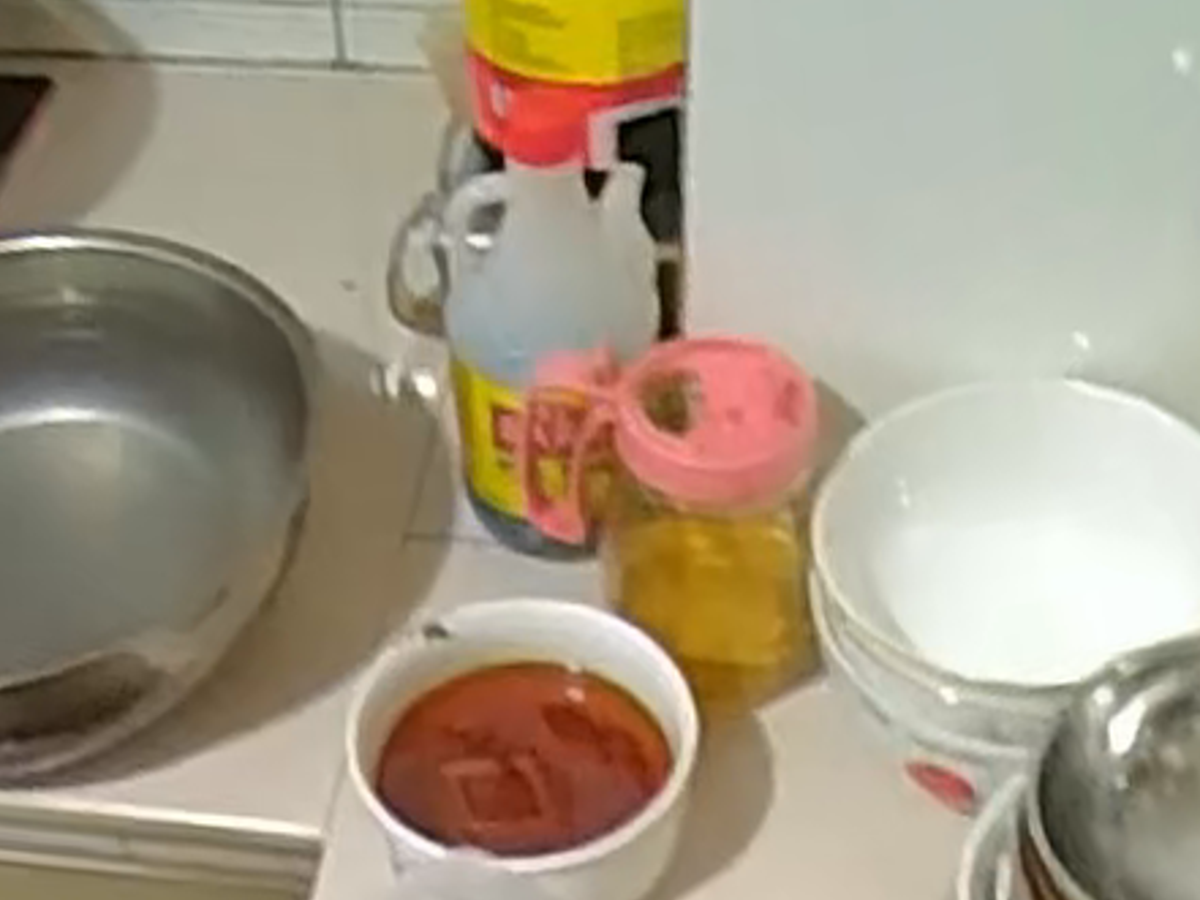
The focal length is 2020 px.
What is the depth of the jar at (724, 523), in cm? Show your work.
Edges: (716, 336), (709, 708)
True size ≈ 14.6 cm
Size in pixels = √((716 - 709)² + (708 - 336)²) = 372 px
Depth = focal length × true size / size in pixels = 2020 × 14.6 / 372 = 79.3 cm
